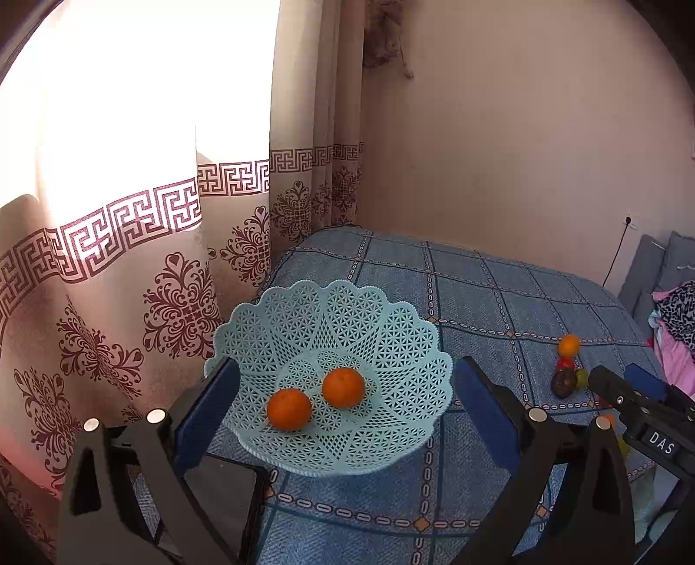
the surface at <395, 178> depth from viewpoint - 42.8 inches
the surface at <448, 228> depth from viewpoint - 44.7 inches
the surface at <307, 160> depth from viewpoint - 20.1 inches
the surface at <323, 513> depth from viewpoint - 5.7 inches
